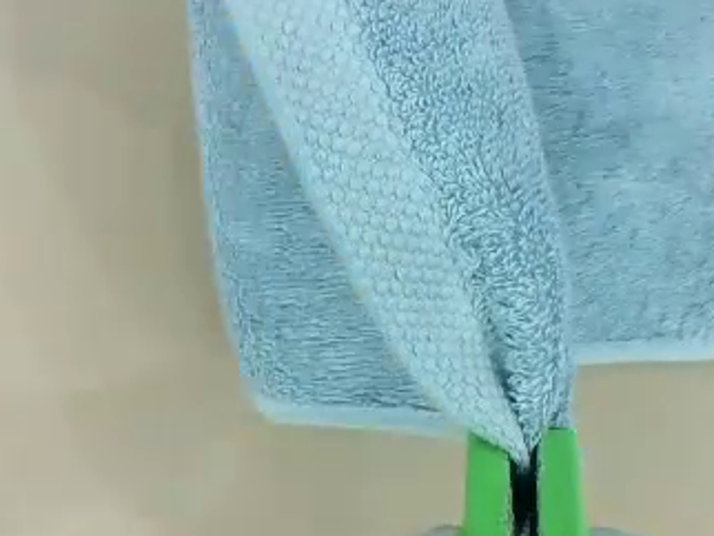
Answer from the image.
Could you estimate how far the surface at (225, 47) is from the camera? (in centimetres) 20.8 centimetres.
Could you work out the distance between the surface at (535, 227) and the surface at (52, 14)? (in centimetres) 15.3 centimetres.
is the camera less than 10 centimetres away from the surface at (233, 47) No.
